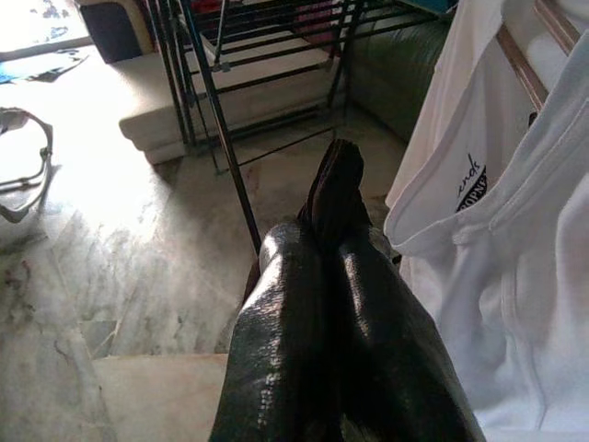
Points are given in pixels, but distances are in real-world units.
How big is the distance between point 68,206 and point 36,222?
0.096 m

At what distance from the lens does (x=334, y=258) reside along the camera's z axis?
0.251ft

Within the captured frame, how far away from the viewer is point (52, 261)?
100.2cm

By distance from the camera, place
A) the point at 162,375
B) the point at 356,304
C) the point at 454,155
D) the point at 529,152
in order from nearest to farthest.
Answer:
the point at 356,304
the point at 529,152
the point at 454,155
the point at 162,375

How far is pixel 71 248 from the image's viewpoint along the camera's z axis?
1.031 meters

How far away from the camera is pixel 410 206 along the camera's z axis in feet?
1.071

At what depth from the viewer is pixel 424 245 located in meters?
0.294

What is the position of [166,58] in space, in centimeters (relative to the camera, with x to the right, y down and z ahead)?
(-32.5, -40.8, 92.9)

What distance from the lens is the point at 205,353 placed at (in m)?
0.798

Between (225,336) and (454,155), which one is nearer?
(454,155)

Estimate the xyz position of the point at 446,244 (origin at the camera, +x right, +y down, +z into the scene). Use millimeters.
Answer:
(113, 17, 281)

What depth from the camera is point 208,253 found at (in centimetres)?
98.7

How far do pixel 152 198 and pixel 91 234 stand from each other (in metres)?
0.200

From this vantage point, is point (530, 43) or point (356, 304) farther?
point (530, 43)

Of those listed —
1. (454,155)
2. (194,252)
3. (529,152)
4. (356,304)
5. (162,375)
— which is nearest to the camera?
(356,304)

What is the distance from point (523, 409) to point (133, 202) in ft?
3.706

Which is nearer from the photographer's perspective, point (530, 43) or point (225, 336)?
point (530, 43)

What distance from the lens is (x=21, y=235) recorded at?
1.079 meters

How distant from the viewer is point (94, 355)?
0.810 m

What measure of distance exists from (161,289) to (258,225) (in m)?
0.303

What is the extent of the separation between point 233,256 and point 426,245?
0.735 meters

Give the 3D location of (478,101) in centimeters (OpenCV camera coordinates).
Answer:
(13.8, -9.1, 28.1)

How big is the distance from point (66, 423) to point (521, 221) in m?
0.859
